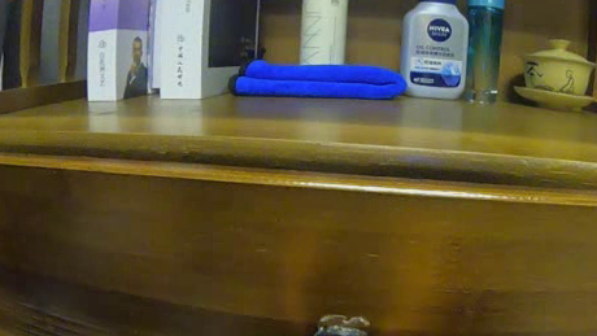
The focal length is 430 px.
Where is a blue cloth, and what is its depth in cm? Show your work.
Location: (334, 81)
Edges: (238, 77), (404, 82)
Apparent span = sqrt((404 - 238)**2 + (82 - 77)**2) = 166 px
True span ~ 13.3 cm
Distance from the camera = focal length * true span / apparent span = 430 * 13.3 / 166 = 34.5 cm
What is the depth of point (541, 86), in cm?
38.4
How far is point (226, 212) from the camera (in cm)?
15.1
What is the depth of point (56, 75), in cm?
28.7
